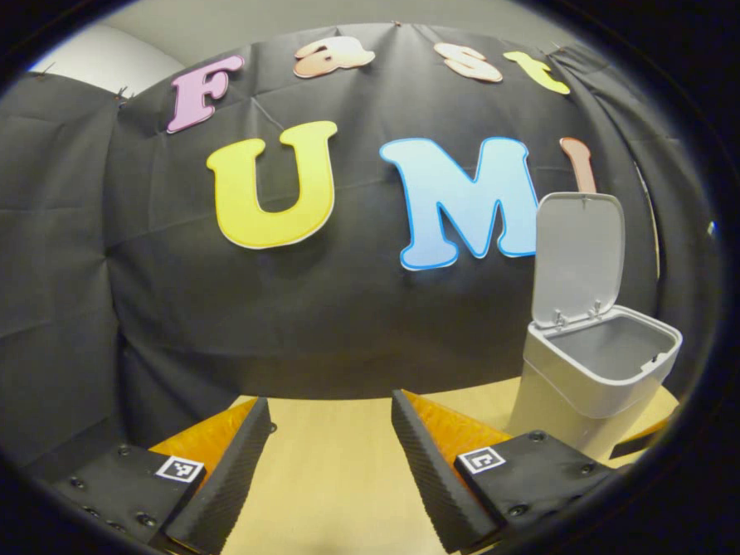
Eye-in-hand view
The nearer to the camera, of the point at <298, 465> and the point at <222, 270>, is the point at <298, 465>.
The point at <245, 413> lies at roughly 11.1 centimeters from the camera.
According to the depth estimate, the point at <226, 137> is 53.8 centimeters from the camera.
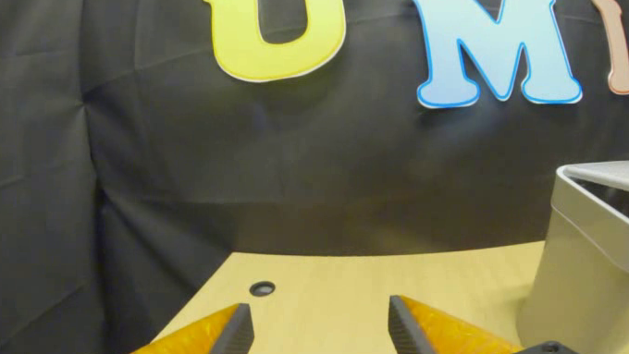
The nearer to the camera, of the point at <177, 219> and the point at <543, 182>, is the point at <543, 182>.
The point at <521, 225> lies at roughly 56.3 centimeters from the camera.
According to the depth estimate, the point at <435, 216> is 60.4 centimeters from the camera.
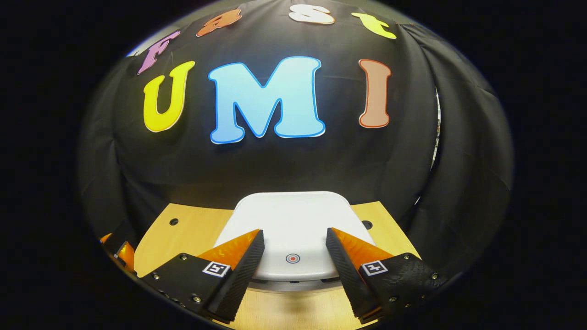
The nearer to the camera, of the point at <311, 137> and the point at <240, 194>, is the point at <311, 137>.
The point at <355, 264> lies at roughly 7.3 centimeters from the camera.
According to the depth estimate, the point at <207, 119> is 38.6 centimeters from the camera.
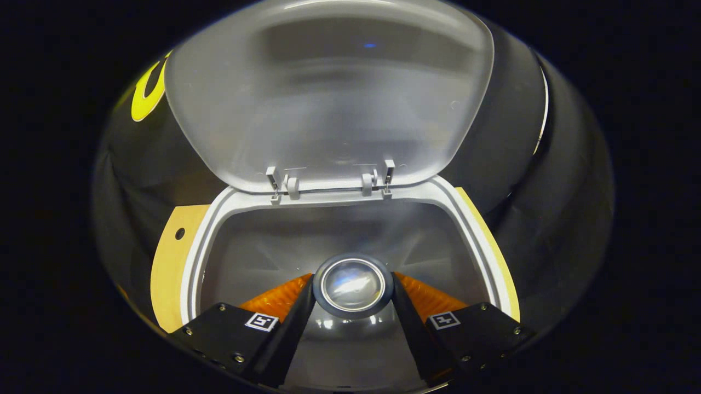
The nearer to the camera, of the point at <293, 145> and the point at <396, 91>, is the point at <396, 91>.
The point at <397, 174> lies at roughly 12.7 centimeters from the camera.
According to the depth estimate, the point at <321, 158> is 11.1 centimeters from the camera.
